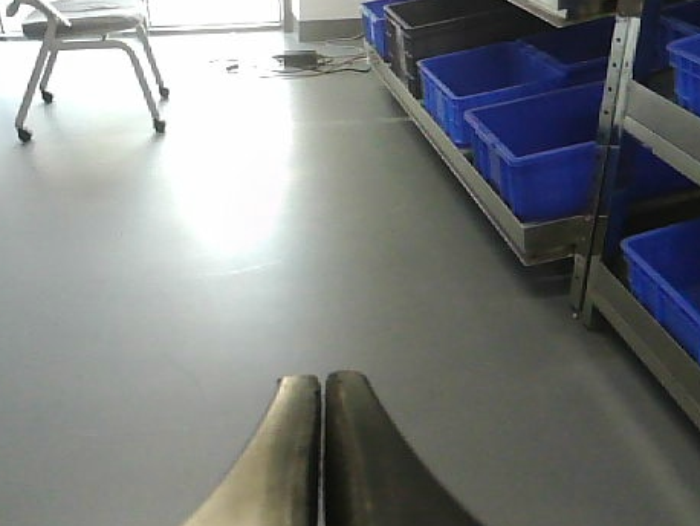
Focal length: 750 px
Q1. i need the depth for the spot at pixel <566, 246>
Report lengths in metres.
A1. About 1.757 metres.

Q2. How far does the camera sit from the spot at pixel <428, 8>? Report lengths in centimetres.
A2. About 261.6 centimetres.

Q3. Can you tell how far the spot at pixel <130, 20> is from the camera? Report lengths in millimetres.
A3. About 2799 millimetres.

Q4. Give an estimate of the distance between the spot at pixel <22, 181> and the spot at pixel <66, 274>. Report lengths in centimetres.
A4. About 69.8 centimetres.

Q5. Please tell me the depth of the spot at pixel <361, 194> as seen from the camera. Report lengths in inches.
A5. About 94.3 inches.

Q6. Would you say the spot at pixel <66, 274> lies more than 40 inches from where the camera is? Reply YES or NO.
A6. YES.

